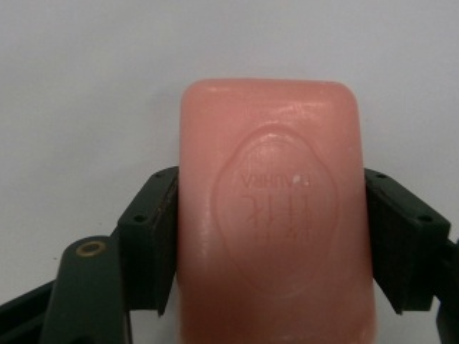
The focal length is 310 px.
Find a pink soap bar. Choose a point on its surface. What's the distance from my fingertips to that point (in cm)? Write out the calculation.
Where the fingertips would meet: at (262, 189), depth ≈ 11.2 cm
Pink soap bar: at (274, 278), depth ≈ 7.6 cm
Forward = object depth − fingertip depth = 7.6 − 11.2 = -3.6 cm
Right of the fingertips ≈ 0.0 cm
Down from the fingertips ≈ 2.0 cm
Straight-line distance = √(forward² + right² + down²) = √((-3.6)² + 0.0² + 2.0²) = 4.1 cm
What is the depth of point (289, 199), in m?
0.078
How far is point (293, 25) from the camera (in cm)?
12.2
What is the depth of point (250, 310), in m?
0.076
